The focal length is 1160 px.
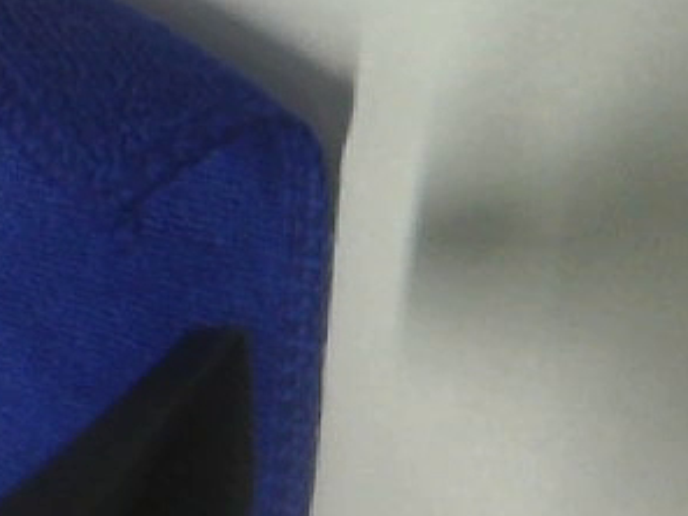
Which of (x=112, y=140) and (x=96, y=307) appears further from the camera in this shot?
(x=96, y=307)

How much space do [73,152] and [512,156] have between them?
0.053m

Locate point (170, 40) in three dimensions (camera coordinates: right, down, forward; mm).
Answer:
(-23, -28, 152)

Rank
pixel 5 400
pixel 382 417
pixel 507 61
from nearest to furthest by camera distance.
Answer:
pixel 507 61
pixel 382 417
pixel 5 400

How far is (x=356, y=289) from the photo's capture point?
15.9 cm

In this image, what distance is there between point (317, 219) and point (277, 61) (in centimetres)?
2.2

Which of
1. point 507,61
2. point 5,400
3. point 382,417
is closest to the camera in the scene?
point 507,61

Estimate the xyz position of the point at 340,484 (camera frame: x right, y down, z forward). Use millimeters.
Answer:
(0, 31, 169)

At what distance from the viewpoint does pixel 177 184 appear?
164mm

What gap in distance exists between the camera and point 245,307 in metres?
0.165

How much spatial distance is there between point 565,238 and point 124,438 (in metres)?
0.066

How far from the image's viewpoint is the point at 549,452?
15.2 cm

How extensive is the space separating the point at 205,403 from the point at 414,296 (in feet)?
0.178

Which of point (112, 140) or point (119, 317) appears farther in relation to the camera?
point (119, 317)

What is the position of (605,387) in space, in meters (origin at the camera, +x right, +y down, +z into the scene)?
(0.033, 0.016, 0.146)

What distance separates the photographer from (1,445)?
191 millimetres

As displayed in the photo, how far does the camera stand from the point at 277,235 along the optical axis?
161 millimetres

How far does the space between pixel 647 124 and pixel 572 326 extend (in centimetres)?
2.8

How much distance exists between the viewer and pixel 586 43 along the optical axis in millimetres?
136

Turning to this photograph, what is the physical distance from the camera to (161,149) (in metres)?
0.142

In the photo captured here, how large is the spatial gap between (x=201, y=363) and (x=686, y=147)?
62 millimetres

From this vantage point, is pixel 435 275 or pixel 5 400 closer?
pixel 435 275

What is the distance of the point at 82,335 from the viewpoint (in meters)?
0.178
